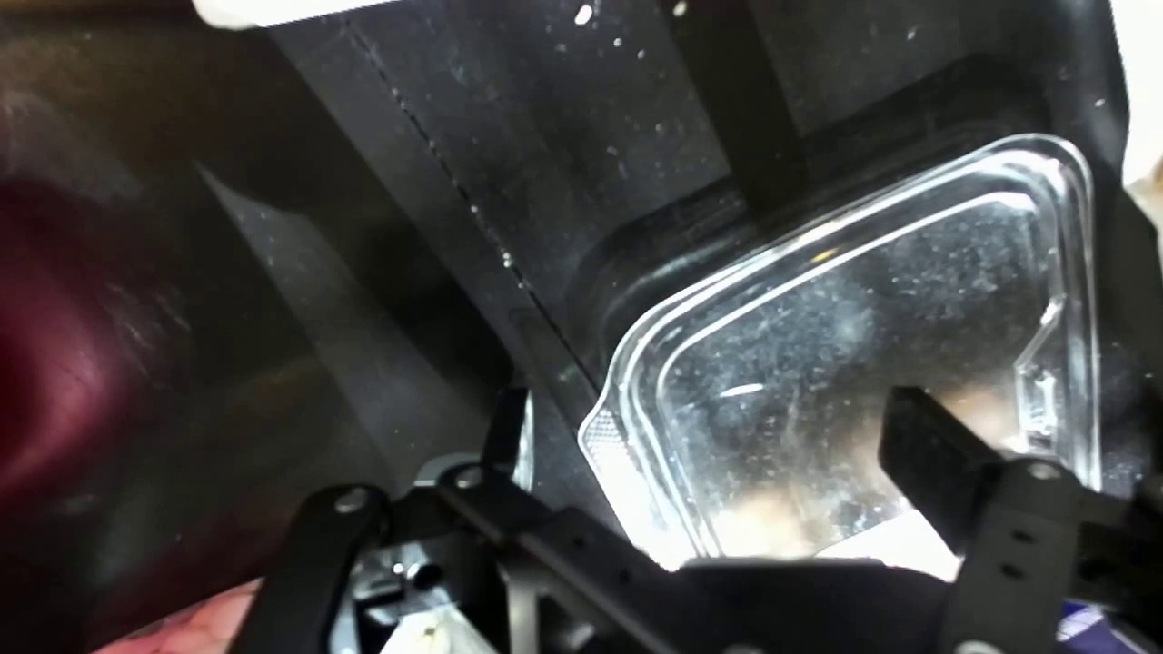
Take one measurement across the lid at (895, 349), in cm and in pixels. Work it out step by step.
Physical size ≈ 14.5 cm
Edge pixels: (581, 427), (1092, 301)
Apparent size = √((1092 - 581)² + (427 - 301)²) = 526 px
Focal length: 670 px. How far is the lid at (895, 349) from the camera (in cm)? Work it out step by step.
Distance from the camera = focal length × physical size / apparent size = 670 × 14.5 / 526 = 18.5 cm
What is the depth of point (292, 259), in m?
0.134
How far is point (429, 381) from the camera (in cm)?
15.3
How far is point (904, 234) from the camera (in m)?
0.161
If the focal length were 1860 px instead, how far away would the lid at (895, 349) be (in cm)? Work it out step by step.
Distance from the camera = focal length × physical size / apparent size = 1860 × 14.5 / 526 = 51.3 cm
